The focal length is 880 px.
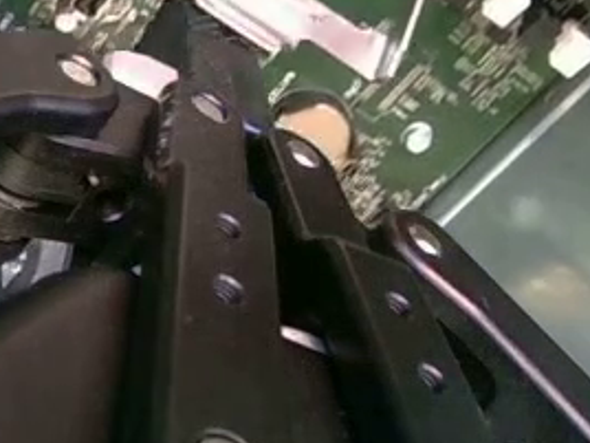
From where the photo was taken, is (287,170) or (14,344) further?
(287,170)

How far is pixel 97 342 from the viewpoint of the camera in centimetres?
7.8

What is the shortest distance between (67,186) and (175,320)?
4.0 centimetres

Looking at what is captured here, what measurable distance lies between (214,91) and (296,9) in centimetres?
3.3

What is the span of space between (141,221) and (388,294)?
2.8 centimetres

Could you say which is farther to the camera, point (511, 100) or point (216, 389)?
point (511, 100)

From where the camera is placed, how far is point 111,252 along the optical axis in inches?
4.11

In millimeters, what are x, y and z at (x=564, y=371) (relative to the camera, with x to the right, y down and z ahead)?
(32, 17, 115)

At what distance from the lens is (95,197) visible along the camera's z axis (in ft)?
0.37

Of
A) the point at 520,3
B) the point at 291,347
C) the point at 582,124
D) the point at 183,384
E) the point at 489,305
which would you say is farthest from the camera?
the point at 582,124

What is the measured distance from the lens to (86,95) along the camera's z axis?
11.0 cm

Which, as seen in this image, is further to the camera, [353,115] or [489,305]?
[353,115]

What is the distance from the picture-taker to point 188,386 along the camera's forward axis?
70 mm

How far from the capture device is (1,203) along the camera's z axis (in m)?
0.10

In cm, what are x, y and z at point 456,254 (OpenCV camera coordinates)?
(2.2, 0.4, 12.9)

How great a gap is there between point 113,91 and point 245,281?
42 millimetres

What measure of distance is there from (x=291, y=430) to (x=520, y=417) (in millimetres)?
46

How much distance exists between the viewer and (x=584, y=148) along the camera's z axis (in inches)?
8.20

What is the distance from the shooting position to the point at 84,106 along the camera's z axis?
0.358 feet

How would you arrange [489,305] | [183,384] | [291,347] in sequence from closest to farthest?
[183,384], [291,347], [489,305]

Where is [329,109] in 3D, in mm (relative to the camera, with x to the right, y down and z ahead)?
(8, -27, 212)

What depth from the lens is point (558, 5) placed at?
194 millimetres
